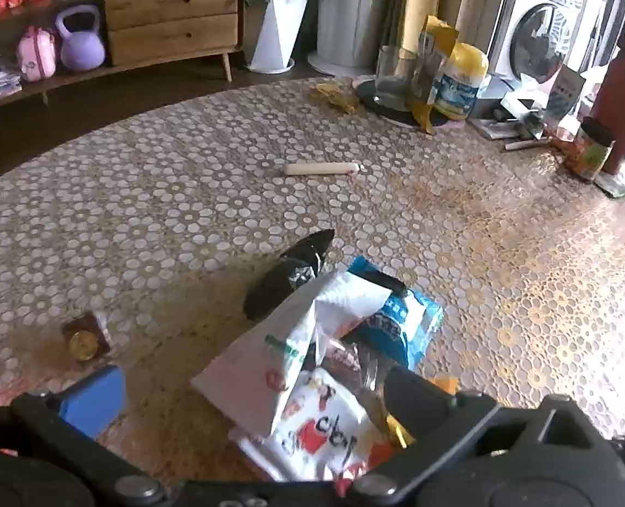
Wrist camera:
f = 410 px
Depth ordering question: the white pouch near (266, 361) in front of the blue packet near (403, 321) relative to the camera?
Yes
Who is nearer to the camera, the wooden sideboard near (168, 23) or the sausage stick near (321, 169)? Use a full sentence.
Between the wooden sideboard near (168, 23) and the sausage stick near (321, 169), the one closer to the camera is the sausage stick.
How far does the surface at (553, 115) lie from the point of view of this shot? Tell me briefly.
The surface at (553, 115) appears at a camera distance of 612mm.
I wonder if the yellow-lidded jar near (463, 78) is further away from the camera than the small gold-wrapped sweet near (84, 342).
Yes
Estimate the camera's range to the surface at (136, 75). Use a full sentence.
The camera sees the surface at (136, 75) at a depth of 1555mm.
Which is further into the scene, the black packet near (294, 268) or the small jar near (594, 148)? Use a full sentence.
Comparing how far the black packet near (294, 268) and the small jar near (594, 148) are from the camera, the farther is the small jar.
